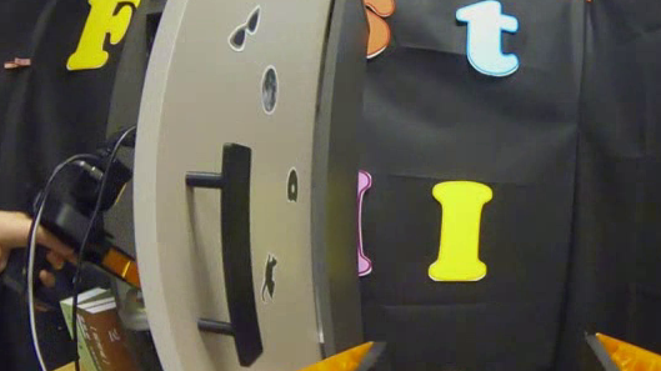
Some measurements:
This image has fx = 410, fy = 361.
How far away does the point at [464, 185] sit from the point where this was shot, in inches? The estimated depth of the point at [464, 185] from the camera is 17.6 inches.
How far apart, point to point, are the point at [336, 110] and the point at [186, 199], in inches? From the point at [336, 110] to the point at [186, 199] it is 6.3 inches.
distance from camera to the cabinet door at [233, 128], in inches? The distance between the lens and the cabinet door at [233, 128] is 4.6 inches.
depth of the point at [205, 51]
Answer in inches. The camera sees the point at [205, 51] at a depth of 3.7 inches.
Depth of the point at [186, 199] from the viewer, in inches? From the look of it, the point at [186, 199] is 3.6 inches from the camera.
Pick the nearer of the point at [296, 63] and the point at [336, 110]. Between the point at [296, 63] and the point at [336, 110], the lens is nearest to the point at [296, 63].
